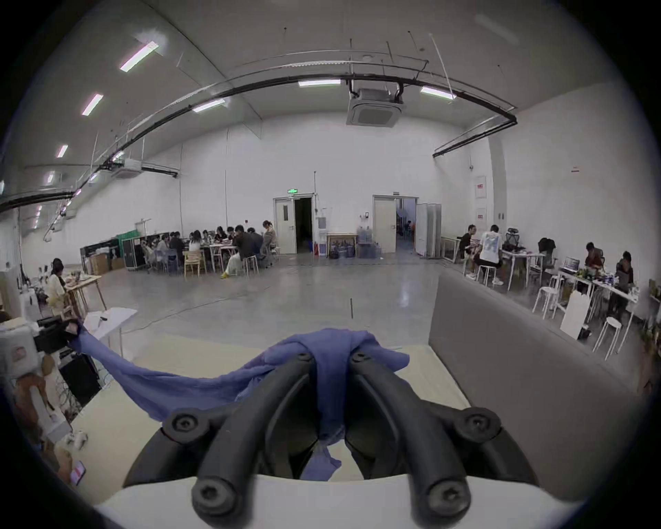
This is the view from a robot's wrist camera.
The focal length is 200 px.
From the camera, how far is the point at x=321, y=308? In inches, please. 110.7 inches
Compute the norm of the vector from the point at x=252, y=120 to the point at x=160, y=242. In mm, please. 4972 millimeters
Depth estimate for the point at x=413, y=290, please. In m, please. 3.415 meters
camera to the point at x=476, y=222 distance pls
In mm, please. 6204 millimeters
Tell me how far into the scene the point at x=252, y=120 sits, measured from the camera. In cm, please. 512.7 centimeters
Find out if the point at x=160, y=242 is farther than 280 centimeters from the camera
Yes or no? yes
